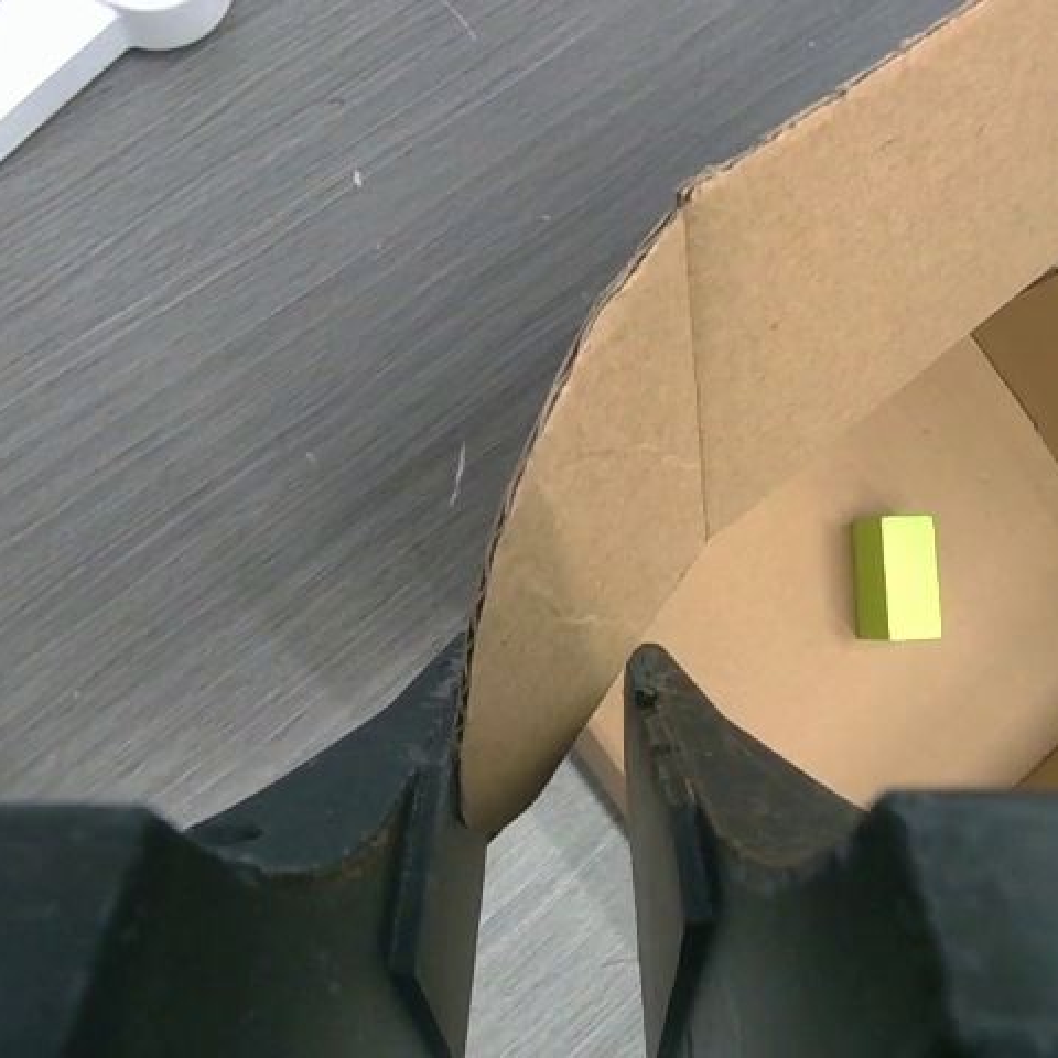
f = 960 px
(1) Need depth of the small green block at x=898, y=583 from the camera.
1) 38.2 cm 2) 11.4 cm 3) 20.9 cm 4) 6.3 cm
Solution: 1)
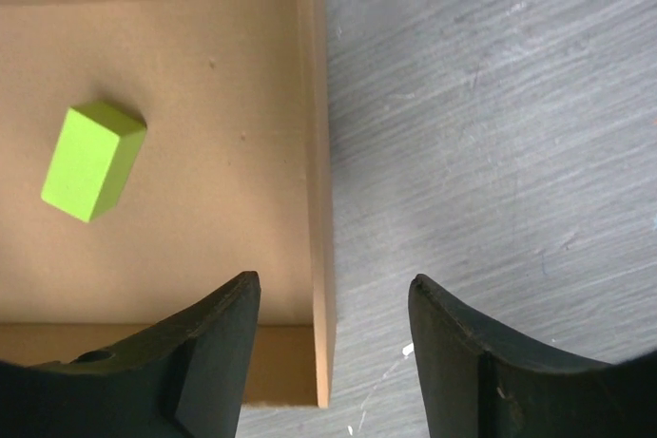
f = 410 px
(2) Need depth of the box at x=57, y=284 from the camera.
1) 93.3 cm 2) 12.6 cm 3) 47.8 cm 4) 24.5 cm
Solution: 4)
